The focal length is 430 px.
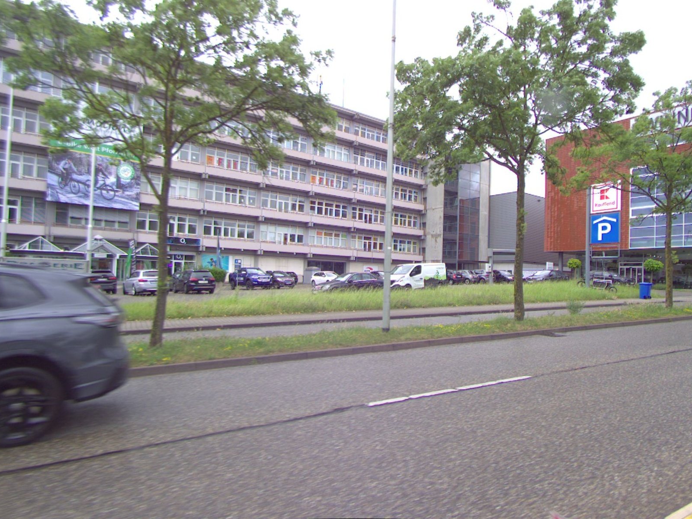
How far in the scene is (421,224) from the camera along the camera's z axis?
246 feet

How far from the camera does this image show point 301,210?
61.8 metres

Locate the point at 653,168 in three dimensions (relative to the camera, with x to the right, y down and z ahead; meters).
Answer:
(12.00, -3.42, 16.29)

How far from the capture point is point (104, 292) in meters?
4.48

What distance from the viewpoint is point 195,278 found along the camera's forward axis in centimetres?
2601

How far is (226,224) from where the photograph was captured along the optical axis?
5541cm

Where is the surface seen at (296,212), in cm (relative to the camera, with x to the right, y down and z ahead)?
(-688, -629, 5980)

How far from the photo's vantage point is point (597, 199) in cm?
2972

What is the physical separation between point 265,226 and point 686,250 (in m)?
52.9

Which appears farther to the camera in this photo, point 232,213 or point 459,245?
point 459,245

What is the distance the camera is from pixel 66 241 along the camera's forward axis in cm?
4531

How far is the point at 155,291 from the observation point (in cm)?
472

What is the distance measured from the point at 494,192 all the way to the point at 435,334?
67.6 m

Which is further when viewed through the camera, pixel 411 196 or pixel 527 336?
pixel 411 196

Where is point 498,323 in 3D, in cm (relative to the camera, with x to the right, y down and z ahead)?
(415, 168, 1143)

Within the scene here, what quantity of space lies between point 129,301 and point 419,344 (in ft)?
21.0

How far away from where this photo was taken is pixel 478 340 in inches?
386

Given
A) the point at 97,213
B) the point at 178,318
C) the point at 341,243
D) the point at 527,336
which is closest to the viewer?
the point at 178,318

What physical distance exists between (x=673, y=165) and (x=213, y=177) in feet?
158

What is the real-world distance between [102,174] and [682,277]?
2512 inches

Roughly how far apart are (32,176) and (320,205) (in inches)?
1340

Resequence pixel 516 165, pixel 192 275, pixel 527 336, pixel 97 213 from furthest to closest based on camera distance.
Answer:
pixel 97 213 > pixel 192 275 > pixel 516 165 > pixel 527 336

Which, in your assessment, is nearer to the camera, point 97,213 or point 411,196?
point 97,213
